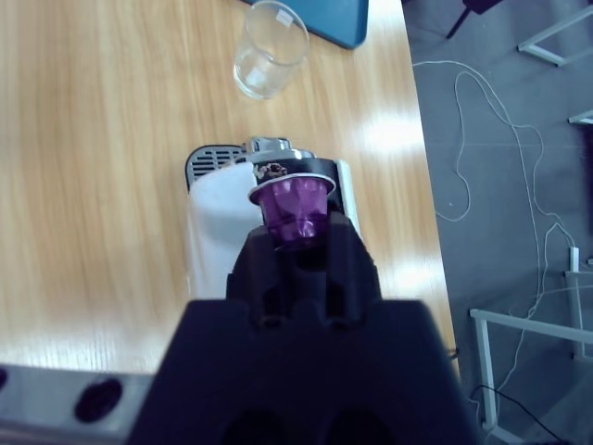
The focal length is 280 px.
- the white coffee machine at x=223, y=227-the purple coffee capsule at x=294, y=205 closer to camera: the purple coffee capsule
- est. distance the tumbler at x=267, y=61 to the white coffee machine at x=223, y=227: 23.2 centimetres
- the spot at x=574, y=40 depth from viewpoint: 256.0 centimetres
- the spot at x=171, y=227–the spot at x=317, y=112 distance: 25.8 centimetres
